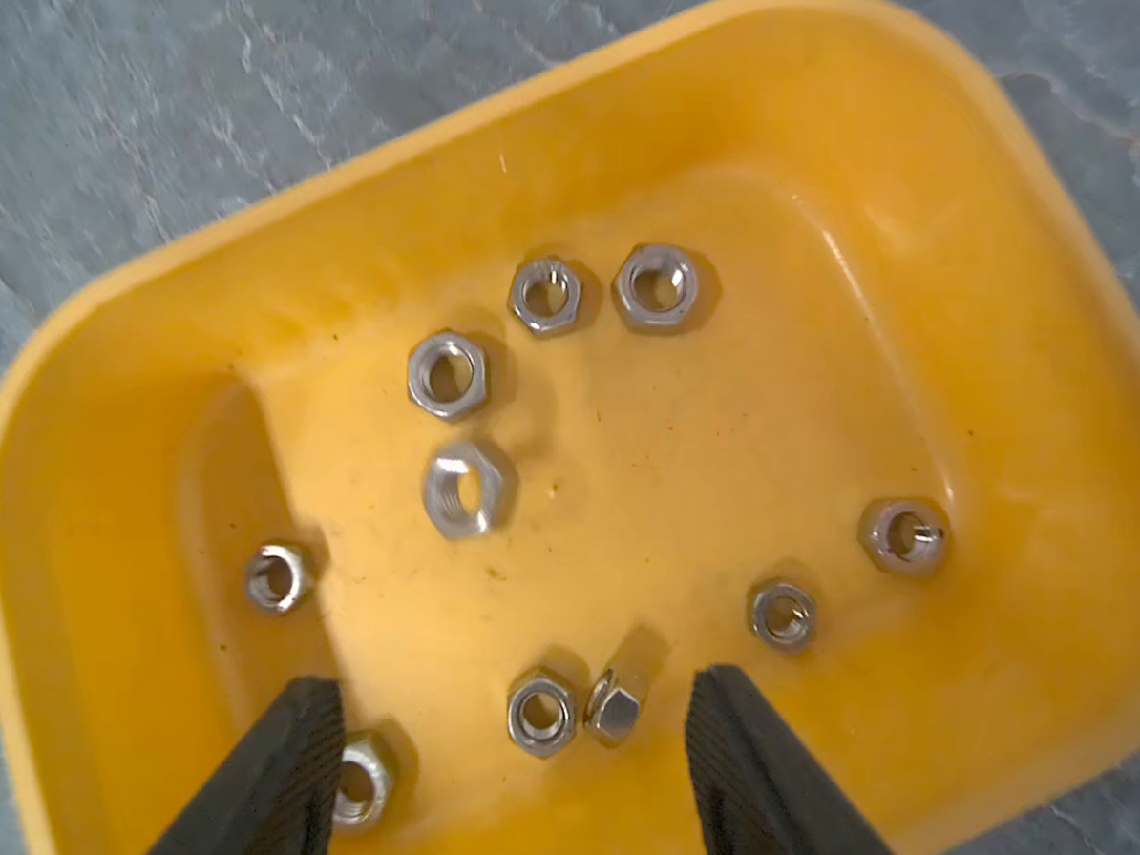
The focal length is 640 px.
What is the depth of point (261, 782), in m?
0.07
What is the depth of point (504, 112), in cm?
15.8
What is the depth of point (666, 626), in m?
0.19
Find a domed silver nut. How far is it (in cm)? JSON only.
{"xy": [449, 385], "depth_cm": 20.3}
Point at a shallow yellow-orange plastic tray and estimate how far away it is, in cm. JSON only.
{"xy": [914, 348], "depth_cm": 19.0}
